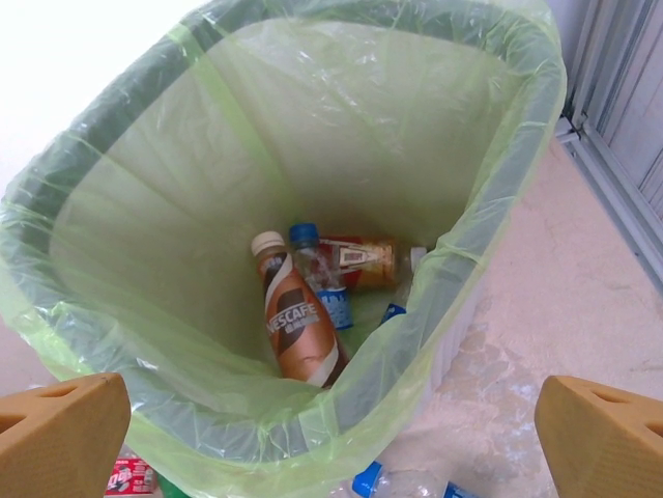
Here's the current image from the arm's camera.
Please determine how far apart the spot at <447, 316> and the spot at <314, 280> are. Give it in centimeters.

27.9 centimeters

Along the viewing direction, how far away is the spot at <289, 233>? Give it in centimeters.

43.4 centimeters

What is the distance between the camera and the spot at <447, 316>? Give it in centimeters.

14.0 centimeters

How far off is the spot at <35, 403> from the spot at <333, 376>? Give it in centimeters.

26.6 centimeters

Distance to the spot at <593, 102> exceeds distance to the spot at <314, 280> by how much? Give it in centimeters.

11.8 centimeters

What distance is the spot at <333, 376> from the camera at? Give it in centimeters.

32.4 centimeters

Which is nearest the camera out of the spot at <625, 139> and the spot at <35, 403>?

the spot at <35, 403>

